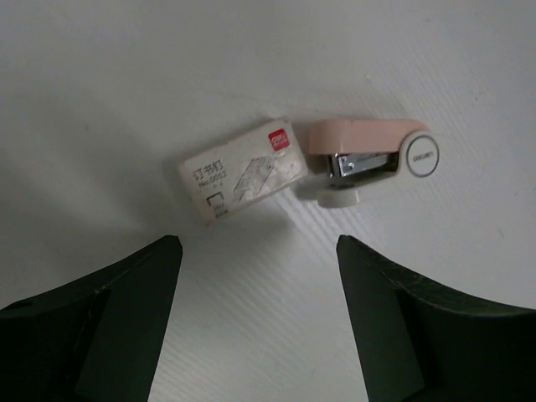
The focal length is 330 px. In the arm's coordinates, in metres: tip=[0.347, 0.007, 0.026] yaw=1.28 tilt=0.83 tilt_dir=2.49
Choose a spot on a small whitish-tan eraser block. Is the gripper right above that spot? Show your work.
Small whitish-tan eraser block: at (243, 171)
Where the gripper would land: (247, 234)
Gap right in the picture ≈ -0.007 m
Gap up in the picture ≈ 0.032 m
Picture right, in the arm's axes = (cos(yaw), sin(yaw)) = (cos(1.28), sin(1.28)) = (0.287, 0.958)
Picture up, in the arm's axes = (-sin(yaw), cos(yaw)) = (-0.958, 0.287)
Move = gap right · picture right + gap up · picture up = -0.007 · (0.287, 0.958) + 0.032 · (-0.958, 0.287) = (-0.033, 0.002) m
Goal = tip + move = (0.347, 0.007) + (-0.033, 0.002) = (0.314, 0.009) m
Length of the move = √((-0.033)² + 0.002²) = 0.033 m
Lined up (within 0.02 m)? 0.033 ≥ 0.02, so no
